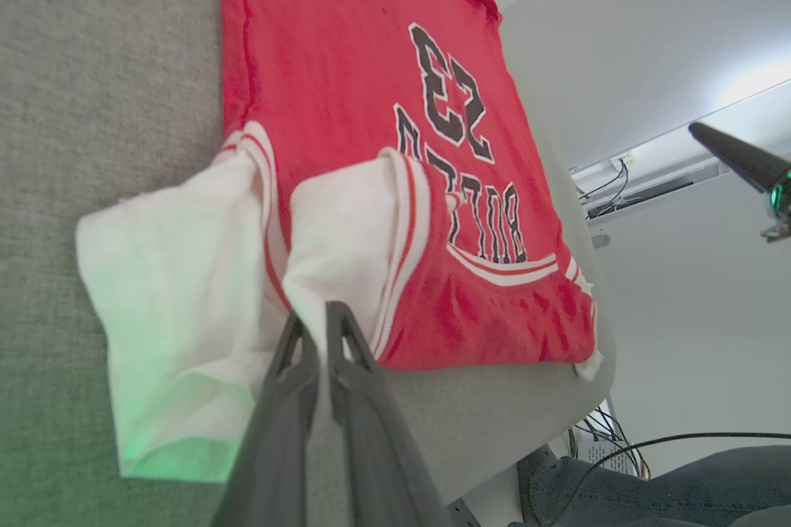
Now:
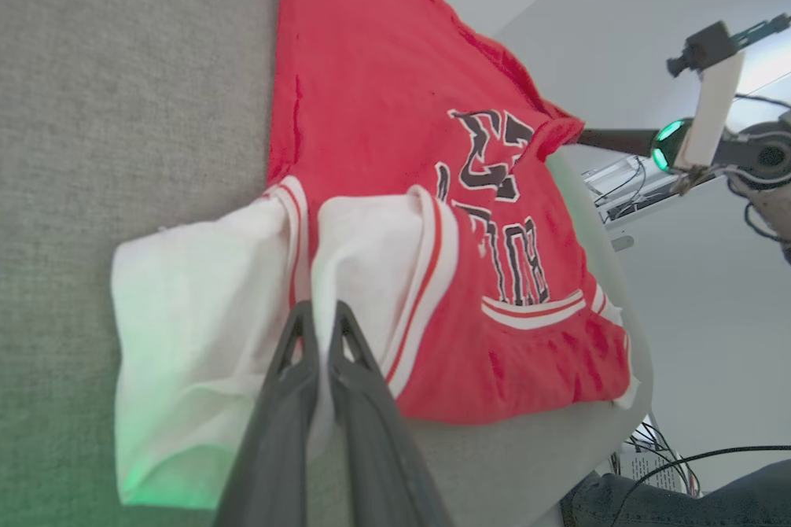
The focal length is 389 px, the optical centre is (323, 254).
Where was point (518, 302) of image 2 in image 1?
[495, 259]
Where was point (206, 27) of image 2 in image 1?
out of view
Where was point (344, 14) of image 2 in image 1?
out of view
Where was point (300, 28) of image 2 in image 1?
out of view
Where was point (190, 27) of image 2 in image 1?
out of view
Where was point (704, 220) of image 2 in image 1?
[680, 225]
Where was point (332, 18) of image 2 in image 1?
out of view
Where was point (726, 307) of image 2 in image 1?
[691, 310]
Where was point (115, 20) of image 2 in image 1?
out of view
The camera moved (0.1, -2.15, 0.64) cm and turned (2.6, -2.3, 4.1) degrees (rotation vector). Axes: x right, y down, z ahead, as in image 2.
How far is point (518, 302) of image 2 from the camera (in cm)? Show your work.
In image 1: (495, 259)
Lens distortion: small
Corrected for the turn = (495, 259) rotated by (-2.6, 2.3, -4.1) degrees = (515, 264)
Parallax in y = 264 - 302 = -38 px
Pixels from centre = 264 - 254 = 10 px
Depth = (focal length · move down - pixels from centre · move ahead) / parallax = (389 · (-2.15) - 10 · 0.64) / (-38) = (-836.35 - 6.4) / (-38) = -842.75 / (-38) = 22.2 cm
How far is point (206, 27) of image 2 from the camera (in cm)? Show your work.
In image 1: out of view, so can't triangulate
Depth by eye ≈ 14.7 cm
